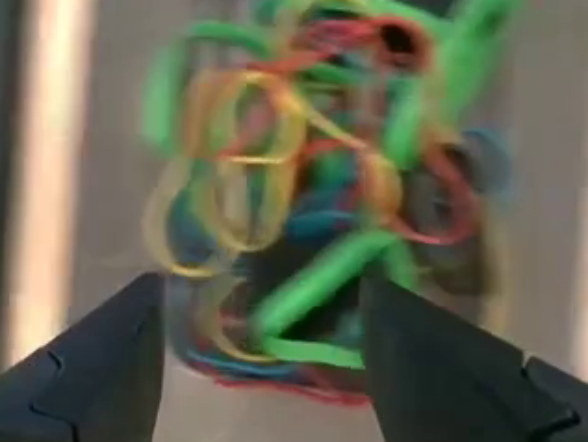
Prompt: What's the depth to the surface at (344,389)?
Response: It's about 8.5 in away.

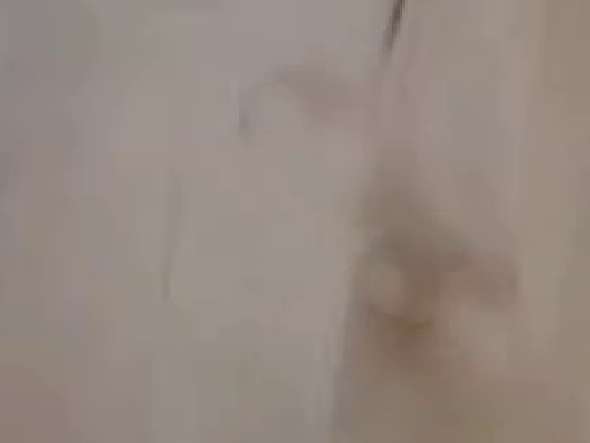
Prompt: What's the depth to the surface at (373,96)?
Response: It's about 10.1 in away.

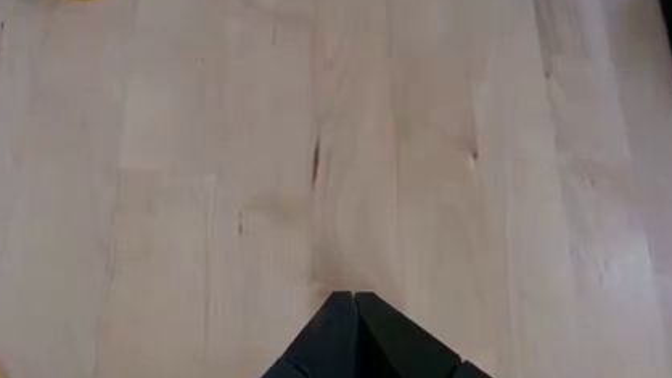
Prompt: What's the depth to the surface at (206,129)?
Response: It's about 10.3 in away.

